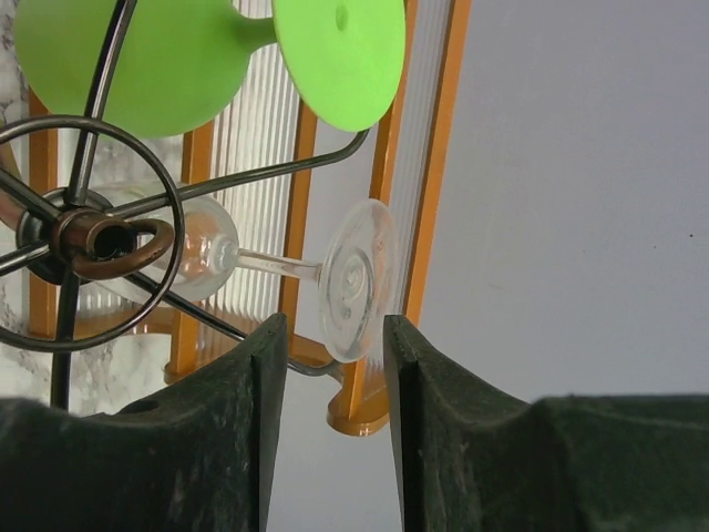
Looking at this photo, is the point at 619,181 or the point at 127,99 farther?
the point at 619,181

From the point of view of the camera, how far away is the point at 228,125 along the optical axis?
0.525 m

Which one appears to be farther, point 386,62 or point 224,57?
point 224,57

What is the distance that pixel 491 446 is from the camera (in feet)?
0.155

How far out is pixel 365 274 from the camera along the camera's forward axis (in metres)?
0.198

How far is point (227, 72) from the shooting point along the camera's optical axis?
7.87 inches

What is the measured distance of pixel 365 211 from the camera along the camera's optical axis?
0.594ft

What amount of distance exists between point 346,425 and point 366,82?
232 millimetres

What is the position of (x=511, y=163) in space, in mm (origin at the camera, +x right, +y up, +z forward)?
(177, 119, 497)

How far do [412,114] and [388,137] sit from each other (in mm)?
83

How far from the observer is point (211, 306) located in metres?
0.524

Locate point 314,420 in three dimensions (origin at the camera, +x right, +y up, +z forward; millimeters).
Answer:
(-65, -234, 667)

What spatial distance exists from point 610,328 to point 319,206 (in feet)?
1.287

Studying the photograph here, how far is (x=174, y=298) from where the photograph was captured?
13.4 centimetres

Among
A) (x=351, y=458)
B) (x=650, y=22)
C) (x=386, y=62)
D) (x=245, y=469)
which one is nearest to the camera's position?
(x=245, y=469)

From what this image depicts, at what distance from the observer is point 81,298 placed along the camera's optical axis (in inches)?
16.59

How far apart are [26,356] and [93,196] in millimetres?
375
